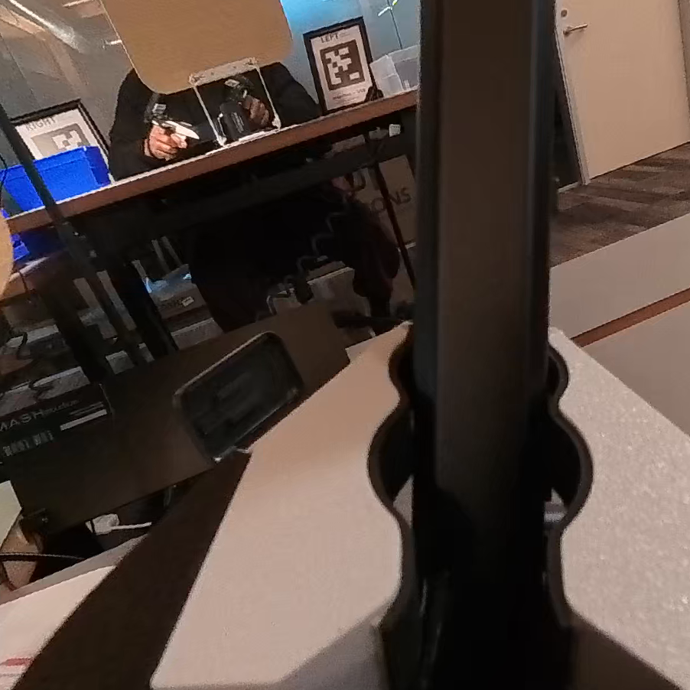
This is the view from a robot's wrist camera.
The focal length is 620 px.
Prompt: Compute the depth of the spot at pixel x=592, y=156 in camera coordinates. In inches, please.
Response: I'd estimate 157.2 in.

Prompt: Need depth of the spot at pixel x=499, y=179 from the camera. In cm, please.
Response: Approximately 10.2 cm.

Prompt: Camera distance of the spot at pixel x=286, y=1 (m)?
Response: Around 3.559 m.

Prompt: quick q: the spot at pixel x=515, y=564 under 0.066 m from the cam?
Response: No.

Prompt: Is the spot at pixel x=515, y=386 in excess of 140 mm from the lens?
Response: No.

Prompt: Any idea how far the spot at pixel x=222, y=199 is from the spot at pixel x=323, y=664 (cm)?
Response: I get 160.3 cm.

